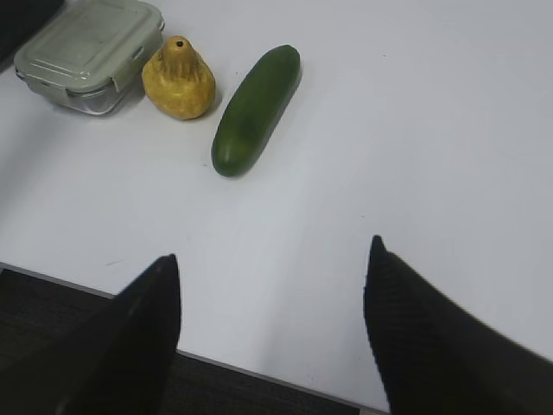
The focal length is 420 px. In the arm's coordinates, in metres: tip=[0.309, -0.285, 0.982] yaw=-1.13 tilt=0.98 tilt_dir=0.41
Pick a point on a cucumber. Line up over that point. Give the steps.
Cucumber: at (256, 109)
Spot straight below the gripper: (256, 387)
Offset right in the image: about -0.003 m
Offset up in the image: about 0.241 m
Image right, in the arm's axes = (cos(yaw), sin(yaw)) = (cos(-1.13), sin(-1.13)) = (0.427, -0.904)
Image up, in the arm's axes = (-sin(yaw), cos(yaw)) = (0.904, 0.427)
Move = offset right * image right + offset up * image up = -0.003 * (0.427, -0.904) + 0.241 * (0.904, 0.427) = (0.217, 0.106) m
Goal = tip + move = (0.309, -0.285) + (0.217, 0.106) = (0.526, -0.179) m
Length of the move = sqrt(0.217^2 + 0.106^2) = 0.242 m
Lined up already (within 0.02 m)? 0.242 >= 0.02, so no
